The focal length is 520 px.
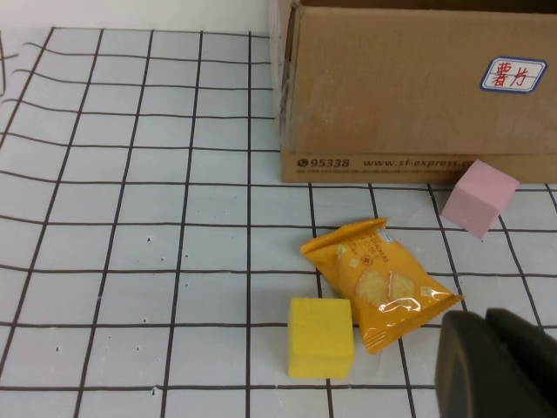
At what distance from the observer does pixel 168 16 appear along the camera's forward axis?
1.786 feet

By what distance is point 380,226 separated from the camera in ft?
1.240

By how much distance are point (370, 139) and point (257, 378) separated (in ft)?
0.608

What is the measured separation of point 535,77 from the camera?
0.342m

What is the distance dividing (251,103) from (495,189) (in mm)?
230

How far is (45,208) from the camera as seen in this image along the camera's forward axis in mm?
404

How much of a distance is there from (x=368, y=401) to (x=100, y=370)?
165 mm

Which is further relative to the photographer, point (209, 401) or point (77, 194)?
point (77, 194)

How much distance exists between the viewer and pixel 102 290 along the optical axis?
0.362 meters

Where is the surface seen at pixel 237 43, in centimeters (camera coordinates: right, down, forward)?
(-4.0, -18.1, 55.2)

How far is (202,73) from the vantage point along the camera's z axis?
1.697 feet

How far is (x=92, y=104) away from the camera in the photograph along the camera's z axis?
0.480m

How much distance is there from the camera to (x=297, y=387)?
0.327 meters

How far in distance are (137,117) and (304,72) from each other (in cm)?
19.8

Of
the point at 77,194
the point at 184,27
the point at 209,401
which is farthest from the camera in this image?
the point at 184,27

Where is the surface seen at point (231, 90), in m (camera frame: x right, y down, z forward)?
(-0.042, -0.120, 0.504)

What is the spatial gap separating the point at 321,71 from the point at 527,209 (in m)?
0.212

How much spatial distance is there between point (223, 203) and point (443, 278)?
0.573 ft

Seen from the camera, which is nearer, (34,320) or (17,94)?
(34,320)

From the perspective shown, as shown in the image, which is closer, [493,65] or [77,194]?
[493,65]

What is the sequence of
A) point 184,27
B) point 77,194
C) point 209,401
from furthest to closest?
point 184,27 > point 77,194 > point 209,401

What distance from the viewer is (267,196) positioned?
422 millimetres

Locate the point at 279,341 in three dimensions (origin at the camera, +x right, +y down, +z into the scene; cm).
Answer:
(0.3, 8.2, 34.4)
